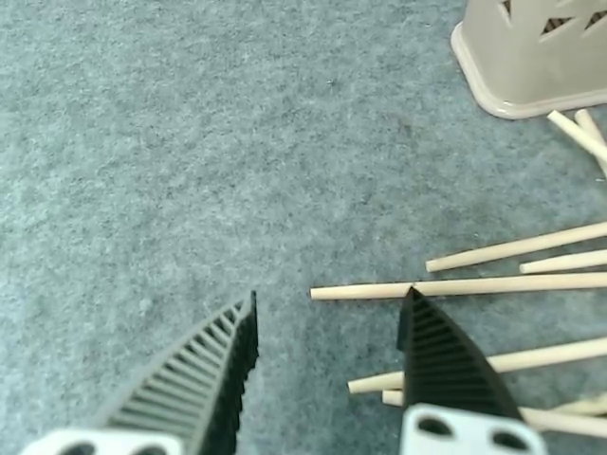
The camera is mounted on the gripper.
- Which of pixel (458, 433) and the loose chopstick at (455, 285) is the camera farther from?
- the loose chopstick at (455, 285)
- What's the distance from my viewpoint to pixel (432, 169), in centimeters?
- 17.2 cm
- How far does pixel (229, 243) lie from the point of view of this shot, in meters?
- 0.166 m
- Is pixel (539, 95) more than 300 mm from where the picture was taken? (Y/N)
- N
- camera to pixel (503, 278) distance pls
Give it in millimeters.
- 151 mm
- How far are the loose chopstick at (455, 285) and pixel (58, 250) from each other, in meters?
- 0.149 m
